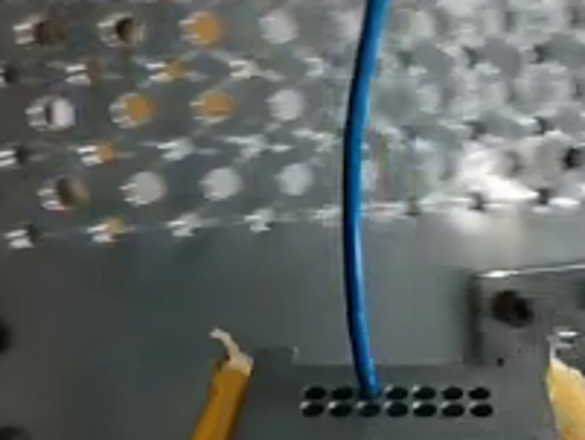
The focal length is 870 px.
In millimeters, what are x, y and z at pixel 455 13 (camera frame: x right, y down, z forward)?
(45, -56, 239)

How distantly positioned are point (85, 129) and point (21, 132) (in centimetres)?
1.5

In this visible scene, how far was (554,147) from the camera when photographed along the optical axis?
24.5cm

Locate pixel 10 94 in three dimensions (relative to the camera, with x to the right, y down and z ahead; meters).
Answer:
(-0.070, -0.031, 0.229)

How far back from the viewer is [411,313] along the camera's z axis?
24.5cm

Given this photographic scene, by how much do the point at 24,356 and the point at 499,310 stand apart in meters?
0.128

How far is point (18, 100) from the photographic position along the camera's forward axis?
230 millimetres

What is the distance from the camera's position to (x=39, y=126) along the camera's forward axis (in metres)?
0.231

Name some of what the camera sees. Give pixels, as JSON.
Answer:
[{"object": "blue cable", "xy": [353, 185]}, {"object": "black connector", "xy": [397, 432]}]

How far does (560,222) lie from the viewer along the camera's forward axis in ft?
0.812

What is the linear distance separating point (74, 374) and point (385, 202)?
95mm

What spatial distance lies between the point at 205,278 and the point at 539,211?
0.096 m

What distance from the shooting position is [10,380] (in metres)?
0.235

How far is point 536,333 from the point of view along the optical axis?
0.244 metres

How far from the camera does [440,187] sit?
0.243m
